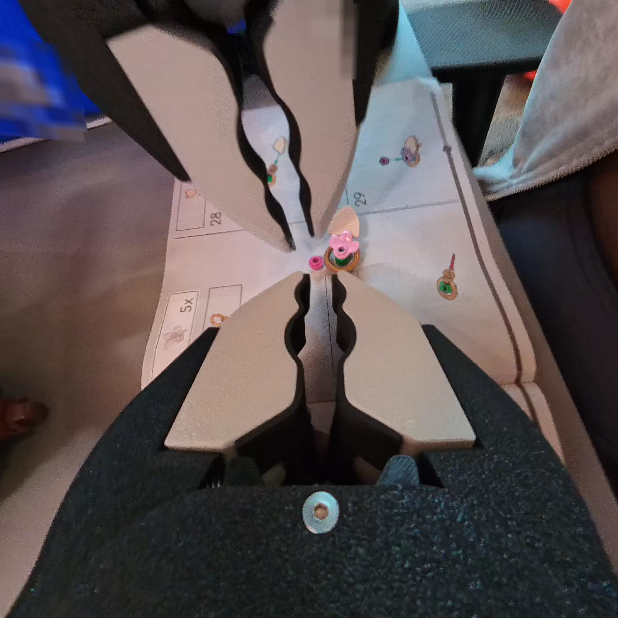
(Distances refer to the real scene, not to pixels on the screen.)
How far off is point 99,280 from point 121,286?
15mm

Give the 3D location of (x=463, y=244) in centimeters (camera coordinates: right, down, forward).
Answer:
(8.2, -3.5, 15.8)

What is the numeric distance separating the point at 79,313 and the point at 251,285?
0.324 feet

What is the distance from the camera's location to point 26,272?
194 millimetres

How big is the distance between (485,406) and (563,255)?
18.1 centimetres

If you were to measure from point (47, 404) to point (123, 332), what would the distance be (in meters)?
0.048

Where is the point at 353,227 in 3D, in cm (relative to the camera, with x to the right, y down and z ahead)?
(2.5, -4.5, 16.8)

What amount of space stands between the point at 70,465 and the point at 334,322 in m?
0.140

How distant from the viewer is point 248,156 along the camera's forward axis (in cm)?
11.3

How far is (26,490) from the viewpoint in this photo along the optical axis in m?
0.152

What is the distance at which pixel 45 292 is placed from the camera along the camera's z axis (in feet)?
0.615

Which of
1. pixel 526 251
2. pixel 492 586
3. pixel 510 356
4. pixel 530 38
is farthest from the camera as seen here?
pixel 530 38

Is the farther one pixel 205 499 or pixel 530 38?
pixel 530 38

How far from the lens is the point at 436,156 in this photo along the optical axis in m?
0.177

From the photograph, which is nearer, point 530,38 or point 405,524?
point 405,524

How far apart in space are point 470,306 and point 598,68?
14.7cm

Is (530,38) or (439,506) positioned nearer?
(439,506)

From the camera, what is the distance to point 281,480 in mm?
137

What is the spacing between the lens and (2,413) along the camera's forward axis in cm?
14.8

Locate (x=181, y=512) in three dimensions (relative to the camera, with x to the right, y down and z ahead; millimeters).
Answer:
(-20, 32, 52)

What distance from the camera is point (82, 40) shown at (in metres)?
0.079

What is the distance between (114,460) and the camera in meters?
0.064

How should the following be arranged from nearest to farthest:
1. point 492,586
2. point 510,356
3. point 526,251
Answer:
point 492,586
point 510,356
point 526,251
